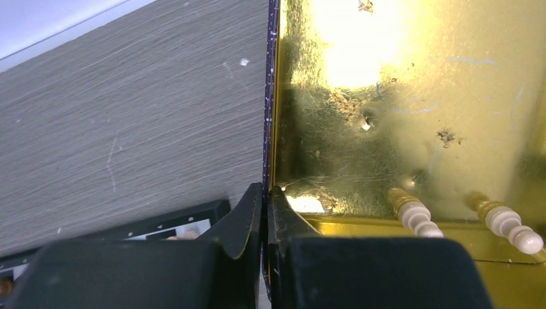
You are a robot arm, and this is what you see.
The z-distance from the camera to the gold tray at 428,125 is 0.156 m.
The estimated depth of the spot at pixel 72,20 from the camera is 0.336 m.
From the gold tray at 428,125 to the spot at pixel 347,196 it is 0.057 m.
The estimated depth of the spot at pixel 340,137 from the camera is 0.160 m.
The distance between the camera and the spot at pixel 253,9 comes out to 0.282 m.
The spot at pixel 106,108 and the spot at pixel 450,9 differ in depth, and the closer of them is the spot at pixel 450,9.
